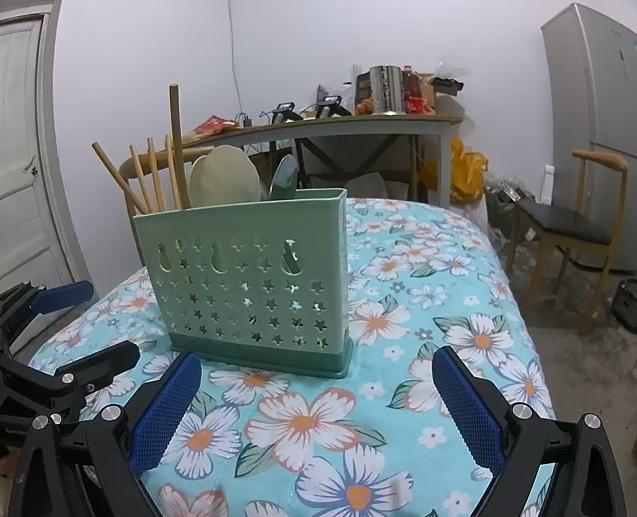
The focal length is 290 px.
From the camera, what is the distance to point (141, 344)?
256 millimetres

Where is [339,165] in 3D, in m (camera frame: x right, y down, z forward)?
(0.139, -0.613, 1.806)

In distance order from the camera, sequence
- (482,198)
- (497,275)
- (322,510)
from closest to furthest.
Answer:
1. (322,510)
2. (497,275)
3. (482,198)

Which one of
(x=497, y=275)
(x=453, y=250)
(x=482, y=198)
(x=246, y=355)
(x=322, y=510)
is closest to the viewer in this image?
(x=322, y=510)

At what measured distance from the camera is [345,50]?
1716 millimetres

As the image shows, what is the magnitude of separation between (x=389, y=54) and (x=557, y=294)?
1.847 m

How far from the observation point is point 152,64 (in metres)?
1.334

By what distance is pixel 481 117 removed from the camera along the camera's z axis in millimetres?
1581

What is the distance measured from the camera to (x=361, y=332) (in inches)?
10.15

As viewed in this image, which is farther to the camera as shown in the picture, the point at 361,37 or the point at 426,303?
the point at 361,37

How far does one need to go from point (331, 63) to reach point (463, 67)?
97.2 centimetres

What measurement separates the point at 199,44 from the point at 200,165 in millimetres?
2344

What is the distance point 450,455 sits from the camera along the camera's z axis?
0.133m

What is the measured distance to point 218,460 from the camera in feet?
0.468

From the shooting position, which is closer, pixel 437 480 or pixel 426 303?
pixel 437 480

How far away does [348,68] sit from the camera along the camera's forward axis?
69.65 inches

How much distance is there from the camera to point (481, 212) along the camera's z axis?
1432 mm

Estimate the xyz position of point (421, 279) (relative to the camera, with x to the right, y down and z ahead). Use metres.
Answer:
(0.121, 0.024, 0.321)

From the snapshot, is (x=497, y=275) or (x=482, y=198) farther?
(x=482, y=198)

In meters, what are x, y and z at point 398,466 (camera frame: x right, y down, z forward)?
(0.049, 0.125, 0.134)

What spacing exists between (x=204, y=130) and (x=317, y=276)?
3.967 ft

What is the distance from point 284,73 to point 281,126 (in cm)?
157.8

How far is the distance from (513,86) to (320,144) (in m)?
1.474
